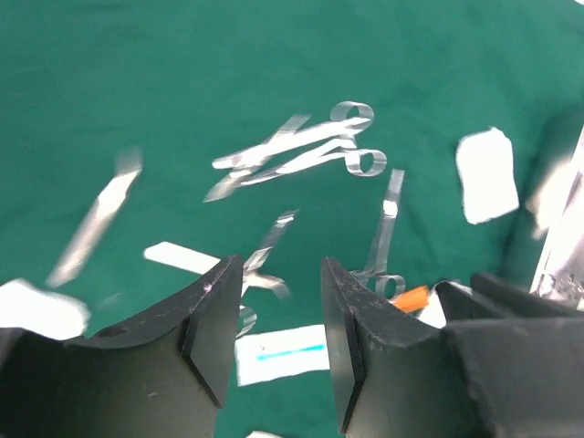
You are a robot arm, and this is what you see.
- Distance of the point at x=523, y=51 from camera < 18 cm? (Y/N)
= N
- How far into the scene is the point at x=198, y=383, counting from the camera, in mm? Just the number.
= 83
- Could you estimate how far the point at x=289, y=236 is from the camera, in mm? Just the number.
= 312
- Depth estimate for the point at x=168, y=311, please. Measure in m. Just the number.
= 0.088
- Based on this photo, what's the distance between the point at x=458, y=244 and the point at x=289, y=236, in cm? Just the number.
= 17.2
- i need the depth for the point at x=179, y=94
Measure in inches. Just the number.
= 10.6
